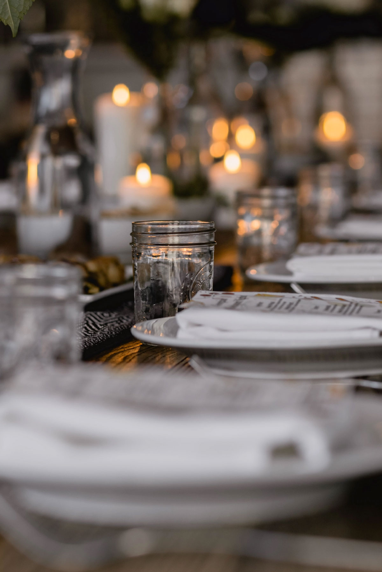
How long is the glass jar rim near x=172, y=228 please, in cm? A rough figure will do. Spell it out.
Six centimetres.
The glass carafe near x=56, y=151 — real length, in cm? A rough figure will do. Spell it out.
Twenty-five centimetres.
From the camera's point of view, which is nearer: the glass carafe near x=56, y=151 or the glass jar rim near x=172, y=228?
The glass jar rim.
